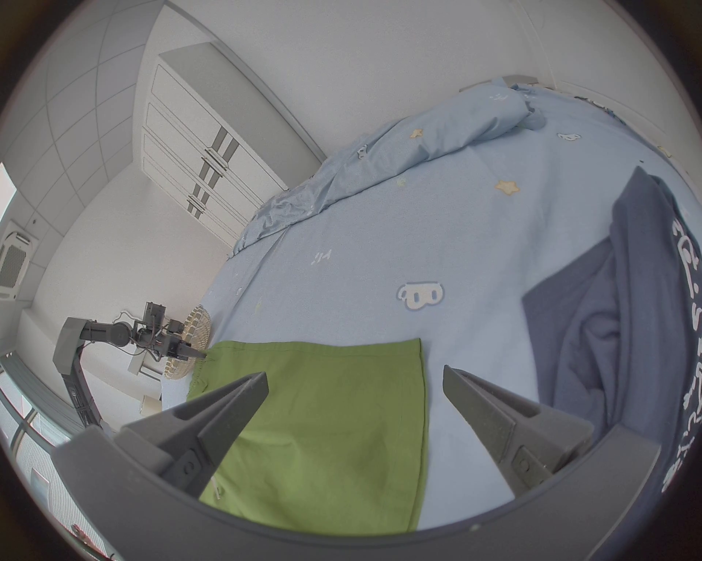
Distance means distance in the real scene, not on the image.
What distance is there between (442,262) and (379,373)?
138 millimetres

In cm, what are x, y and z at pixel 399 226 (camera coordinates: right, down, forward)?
(7.7, -8.5, 28.7)

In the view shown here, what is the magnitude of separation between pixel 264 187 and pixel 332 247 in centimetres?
124.8

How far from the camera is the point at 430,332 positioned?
0.542 feet

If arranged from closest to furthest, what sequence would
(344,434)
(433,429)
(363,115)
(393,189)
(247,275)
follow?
(433,429) → (344,434) → (393,189) → (247,275) → (363,115)

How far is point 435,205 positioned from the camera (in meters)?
0.266

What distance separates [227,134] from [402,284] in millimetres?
1469

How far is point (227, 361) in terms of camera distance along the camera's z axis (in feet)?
1.061

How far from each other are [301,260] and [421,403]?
36.5cm

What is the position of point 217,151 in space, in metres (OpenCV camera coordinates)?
(-0.968, -0.941, 1.034)

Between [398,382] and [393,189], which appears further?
[393,189]

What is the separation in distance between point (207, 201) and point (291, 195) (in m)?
1.522

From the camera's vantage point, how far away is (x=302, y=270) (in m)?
0.389

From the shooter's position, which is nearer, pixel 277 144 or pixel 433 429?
pixel 433 429

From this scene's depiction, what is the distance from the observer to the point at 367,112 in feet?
3.448

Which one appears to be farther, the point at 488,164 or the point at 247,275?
the point at 247,275

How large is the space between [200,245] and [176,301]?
1124 millimetres

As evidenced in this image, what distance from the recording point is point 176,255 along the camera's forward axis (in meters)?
2.037

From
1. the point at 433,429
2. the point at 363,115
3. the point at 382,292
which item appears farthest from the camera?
the point at 363,115

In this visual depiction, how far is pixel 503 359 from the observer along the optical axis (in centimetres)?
11.6

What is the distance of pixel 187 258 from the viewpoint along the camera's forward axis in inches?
83.95

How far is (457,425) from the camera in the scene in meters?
0.107

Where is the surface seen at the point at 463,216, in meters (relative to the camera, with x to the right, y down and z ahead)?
(0.150, -0.084, 0.220)
